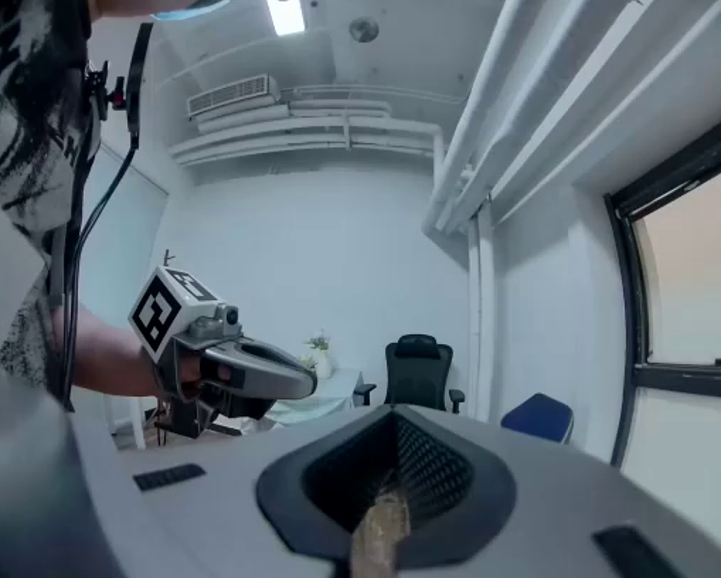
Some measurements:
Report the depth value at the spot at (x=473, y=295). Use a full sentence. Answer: The depth of the spot at (x=473, y=295) is 1.39 metres.
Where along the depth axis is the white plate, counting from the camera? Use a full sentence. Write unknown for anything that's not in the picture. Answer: unknown
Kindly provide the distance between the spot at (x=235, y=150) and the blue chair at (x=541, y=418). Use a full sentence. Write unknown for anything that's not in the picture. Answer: In the real scene, the spot at (x=235, y=150) and the blue chair at (x=541, y=418) are separated by 3.09 metres, point to point.
